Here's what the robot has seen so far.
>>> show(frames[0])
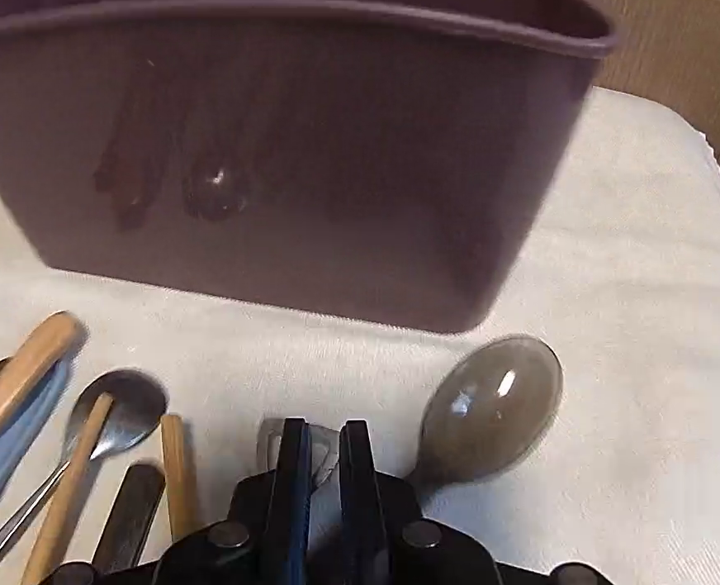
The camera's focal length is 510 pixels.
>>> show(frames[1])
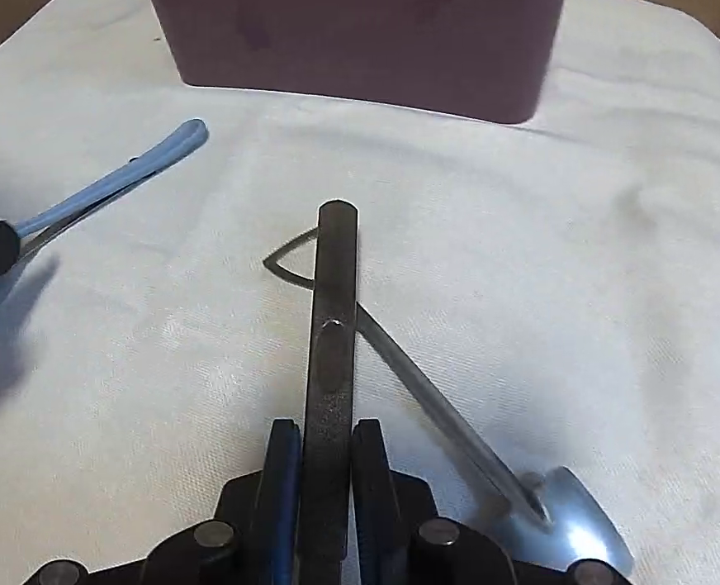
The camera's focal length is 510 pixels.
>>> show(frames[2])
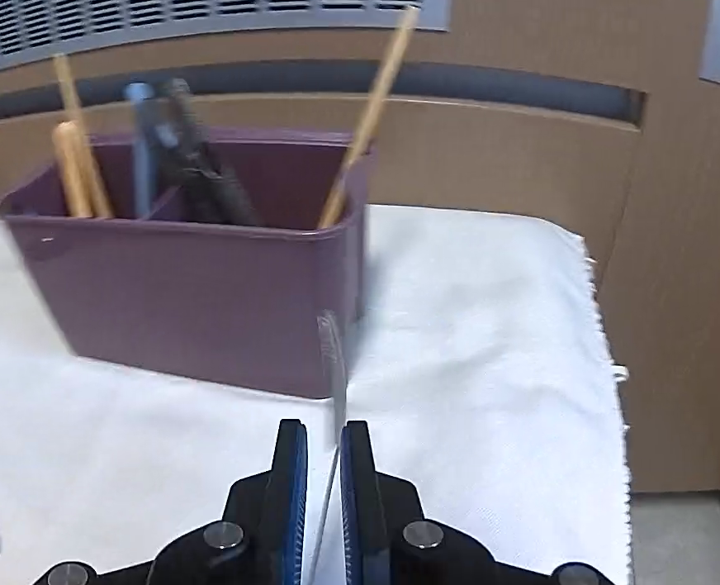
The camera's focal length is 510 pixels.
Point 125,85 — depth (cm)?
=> about 37.1 cm
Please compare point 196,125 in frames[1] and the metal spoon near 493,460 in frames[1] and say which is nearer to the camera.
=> the metal spoon near 493,460 in frames[1]
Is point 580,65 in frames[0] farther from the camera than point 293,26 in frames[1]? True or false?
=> false
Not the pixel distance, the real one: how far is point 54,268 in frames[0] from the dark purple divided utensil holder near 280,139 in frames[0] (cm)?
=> about 12.1 cm
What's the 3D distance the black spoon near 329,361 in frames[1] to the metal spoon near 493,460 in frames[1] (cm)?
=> about 5.3 cm
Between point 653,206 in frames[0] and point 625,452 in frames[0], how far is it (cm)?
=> about 12.2 cm
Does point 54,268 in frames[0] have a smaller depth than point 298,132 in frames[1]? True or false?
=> true
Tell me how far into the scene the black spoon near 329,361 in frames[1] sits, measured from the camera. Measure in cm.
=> about 14.1 cm
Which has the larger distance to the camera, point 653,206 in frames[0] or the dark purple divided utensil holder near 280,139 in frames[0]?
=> point 653,206 in frames[0]
